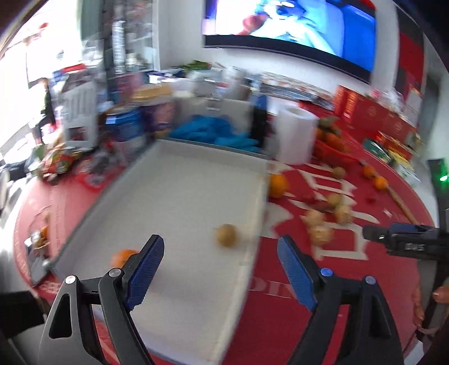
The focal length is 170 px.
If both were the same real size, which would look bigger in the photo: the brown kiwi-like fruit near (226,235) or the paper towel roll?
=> The brown kiwi-like fruit.
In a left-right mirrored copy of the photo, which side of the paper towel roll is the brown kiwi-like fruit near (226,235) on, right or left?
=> Right.
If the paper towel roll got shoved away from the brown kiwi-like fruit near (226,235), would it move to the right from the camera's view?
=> Yes.
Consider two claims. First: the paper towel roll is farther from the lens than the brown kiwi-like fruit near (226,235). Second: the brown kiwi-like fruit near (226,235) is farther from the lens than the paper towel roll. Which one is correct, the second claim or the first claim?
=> The first claim.
